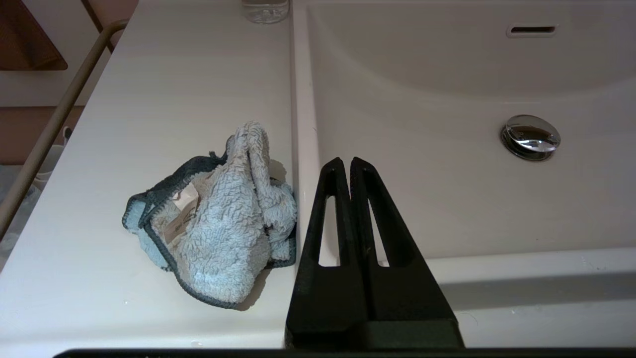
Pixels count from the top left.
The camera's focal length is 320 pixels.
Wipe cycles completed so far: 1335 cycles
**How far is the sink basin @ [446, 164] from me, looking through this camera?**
Roughly 36.5cm.

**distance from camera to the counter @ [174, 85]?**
Roughly 37.6cm.

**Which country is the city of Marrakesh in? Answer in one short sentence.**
Marrakesh is in Morocco.

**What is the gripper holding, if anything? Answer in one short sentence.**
The gripper isn't holding anything.

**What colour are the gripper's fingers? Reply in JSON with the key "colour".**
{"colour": "black"}

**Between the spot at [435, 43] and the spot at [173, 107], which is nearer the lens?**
The spot at [173, 107].

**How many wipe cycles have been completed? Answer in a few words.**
1335 cycles

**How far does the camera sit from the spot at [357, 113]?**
Roughly 39.5cm.

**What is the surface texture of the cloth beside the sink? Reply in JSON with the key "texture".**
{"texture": "fluffy"}

